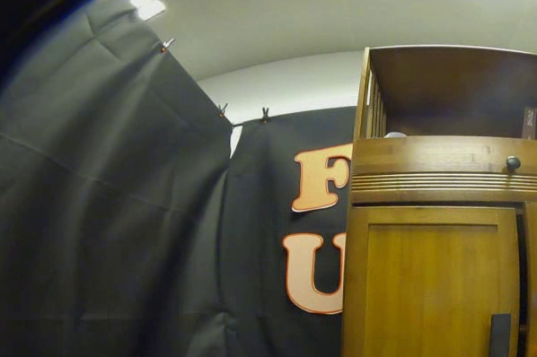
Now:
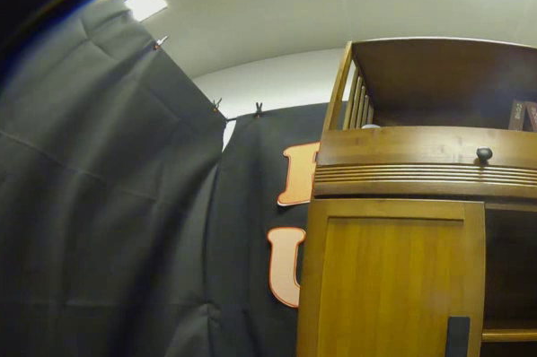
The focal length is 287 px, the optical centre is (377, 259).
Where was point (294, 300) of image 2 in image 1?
[314, 306]
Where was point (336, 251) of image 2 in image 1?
[379, 257]
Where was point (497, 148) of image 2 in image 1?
[523, 157]
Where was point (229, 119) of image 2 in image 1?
[235, 125]
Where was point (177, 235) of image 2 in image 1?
[190, 243]
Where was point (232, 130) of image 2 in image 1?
[239, 135]
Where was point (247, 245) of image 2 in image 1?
[260, 252]
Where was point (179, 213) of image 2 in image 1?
[191, 220]
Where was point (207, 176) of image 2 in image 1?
[217, 182]
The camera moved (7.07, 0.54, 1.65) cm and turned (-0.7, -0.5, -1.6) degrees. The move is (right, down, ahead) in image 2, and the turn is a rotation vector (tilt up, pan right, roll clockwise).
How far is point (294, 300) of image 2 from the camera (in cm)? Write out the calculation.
Match in image 1: (314, 306)
Lens distortion: too large to triangulate
Depth: about 94.8 cm
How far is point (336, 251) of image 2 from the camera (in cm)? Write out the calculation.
Match in image 1: (379, 257)
Lens distortion: small
Without the rotation = (379, 257) rotated by (0.7, 0.5, 1.6) degrees = (382, 254)
Shift in x = 382 - 336 = 46 px
Pixels from centre = 382 - 377 = 5 px
Depth = (focal length * move right - pixels from centre * move ahead) / shift = (287 * 7.07 - 5 * 1.65) / 46 = (2029.09 - 8.25) / 46 = 2020.84 / 46 = 43.9 cm
